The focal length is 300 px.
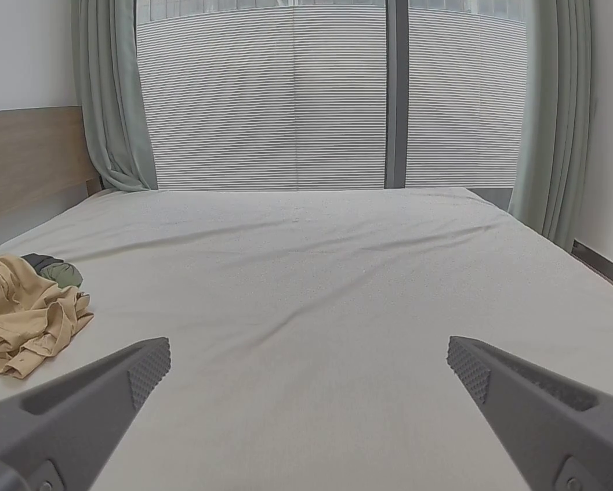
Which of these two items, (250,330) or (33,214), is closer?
(250,330)

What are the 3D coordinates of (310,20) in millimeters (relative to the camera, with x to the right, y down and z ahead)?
(19, -1103, 1221)

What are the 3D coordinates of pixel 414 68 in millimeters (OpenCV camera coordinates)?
(532, -834, 1234)

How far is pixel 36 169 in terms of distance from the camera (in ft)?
3.25

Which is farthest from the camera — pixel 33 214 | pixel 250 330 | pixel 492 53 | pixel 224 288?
pixel 492 53

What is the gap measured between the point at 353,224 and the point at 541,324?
64.2 centimetres

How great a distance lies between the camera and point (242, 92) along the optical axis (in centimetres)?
137.2

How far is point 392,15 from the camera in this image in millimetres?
1137

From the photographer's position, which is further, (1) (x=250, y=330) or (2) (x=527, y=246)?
(2) (x=527, y=246)

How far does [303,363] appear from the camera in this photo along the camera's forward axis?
0.48 meters

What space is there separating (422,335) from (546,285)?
1.251 feet

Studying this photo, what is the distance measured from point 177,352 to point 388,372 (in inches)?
13.83

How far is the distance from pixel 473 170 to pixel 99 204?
1877mm

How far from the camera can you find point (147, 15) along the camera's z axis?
116.0 cm

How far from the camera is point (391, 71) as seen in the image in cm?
127.7

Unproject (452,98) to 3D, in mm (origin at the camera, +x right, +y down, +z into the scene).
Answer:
(740, -711, 1286)

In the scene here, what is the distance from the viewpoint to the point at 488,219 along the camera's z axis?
1.01 m

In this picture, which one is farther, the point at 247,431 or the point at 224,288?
the point at 224,288

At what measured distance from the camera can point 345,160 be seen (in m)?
1.53

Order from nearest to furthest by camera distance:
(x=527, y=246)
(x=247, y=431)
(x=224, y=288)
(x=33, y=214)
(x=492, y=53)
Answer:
1. (x=247, y=431)
2. (x=224, y=288)
3. (x=527, y=246)
4. (x=33, y=214)
5. (x=492, y=53)

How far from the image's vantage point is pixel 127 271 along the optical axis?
73.2cm

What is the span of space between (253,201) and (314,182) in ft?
1.38

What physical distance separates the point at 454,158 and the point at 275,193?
3.081 ft
